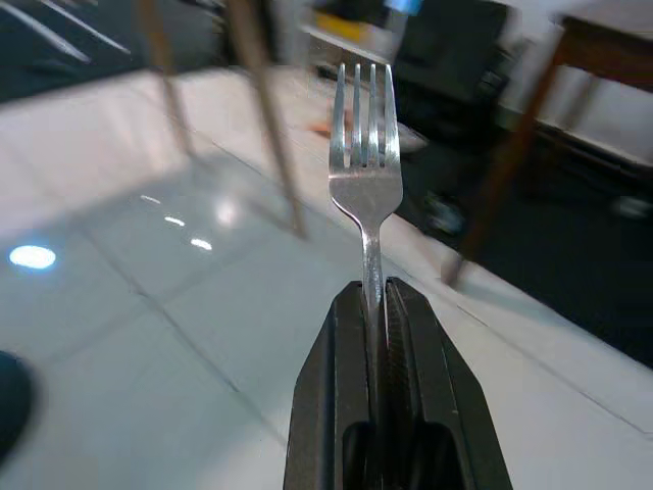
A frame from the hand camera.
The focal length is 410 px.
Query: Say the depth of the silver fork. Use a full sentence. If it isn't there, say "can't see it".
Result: By my estimate, the silver fork is 13.1 cm from the camera.
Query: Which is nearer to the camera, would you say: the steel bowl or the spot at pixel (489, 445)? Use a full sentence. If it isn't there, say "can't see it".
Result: can't see it
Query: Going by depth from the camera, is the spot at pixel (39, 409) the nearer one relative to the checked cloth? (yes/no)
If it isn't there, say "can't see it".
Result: can't see it
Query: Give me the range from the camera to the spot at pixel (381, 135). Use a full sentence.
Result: The spot at pixel (381, 135) appears at a camera distance of 13.5 cm.
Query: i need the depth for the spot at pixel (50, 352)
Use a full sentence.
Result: The depth at the spot at pixel (50, 352) is 88.3 cm.
